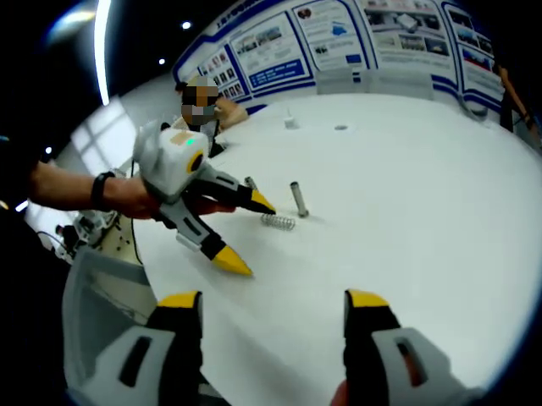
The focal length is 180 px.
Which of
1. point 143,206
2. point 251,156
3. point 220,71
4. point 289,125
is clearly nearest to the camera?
point 143,206

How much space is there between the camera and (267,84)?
222.5cm

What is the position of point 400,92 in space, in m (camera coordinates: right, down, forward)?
(0.672, -0.619, 0.601)

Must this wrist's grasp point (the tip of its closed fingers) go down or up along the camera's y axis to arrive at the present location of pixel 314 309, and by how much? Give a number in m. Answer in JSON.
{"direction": "down", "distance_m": 0.042}

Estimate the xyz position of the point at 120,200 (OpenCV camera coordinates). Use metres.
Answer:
(-0.206, -0.012, 0.173)

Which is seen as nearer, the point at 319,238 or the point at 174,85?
the point at 319,238

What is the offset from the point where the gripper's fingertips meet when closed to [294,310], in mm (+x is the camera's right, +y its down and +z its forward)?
(18, 46, 41)

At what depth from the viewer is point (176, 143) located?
14.5 cm

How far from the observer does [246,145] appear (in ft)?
1.920

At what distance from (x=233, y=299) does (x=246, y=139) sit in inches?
22.25

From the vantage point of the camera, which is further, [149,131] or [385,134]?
[385,134]

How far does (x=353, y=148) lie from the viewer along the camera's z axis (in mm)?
354

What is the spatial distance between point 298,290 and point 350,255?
7.2cm

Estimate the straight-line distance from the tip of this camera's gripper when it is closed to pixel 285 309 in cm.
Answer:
6.6

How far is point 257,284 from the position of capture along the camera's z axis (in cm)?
20.4

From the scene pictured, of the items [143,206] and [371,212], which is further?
[371,212]

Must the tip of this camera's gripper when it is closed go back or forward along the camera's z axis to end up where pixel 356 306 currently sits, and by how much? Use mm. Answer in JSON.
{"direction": "back", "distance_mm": 51}

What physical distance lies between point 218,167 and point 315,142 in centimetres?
29.6

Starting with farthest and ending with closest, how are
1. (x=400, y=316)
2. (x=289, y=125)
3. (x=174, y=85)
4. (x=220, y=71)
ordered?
(x=174, y=85) > (x=220, y=71) > (x=289, y=125) > (x=400, y=316)

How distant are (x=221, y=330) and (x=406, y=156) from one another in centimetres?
42.9

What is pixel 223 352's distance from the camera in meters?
0.147

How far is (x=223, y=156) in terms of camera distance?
0.575m

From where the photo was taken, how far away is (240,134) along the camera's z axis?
2.336 feet

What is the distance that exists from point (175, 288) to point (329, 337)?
0.234 metres

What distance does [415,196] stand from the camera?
20.8cm

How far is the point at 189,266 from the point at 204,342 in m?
0.135

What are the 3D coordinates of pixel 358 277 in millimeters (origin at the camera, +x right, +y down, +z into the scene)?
(92, 74, 167)
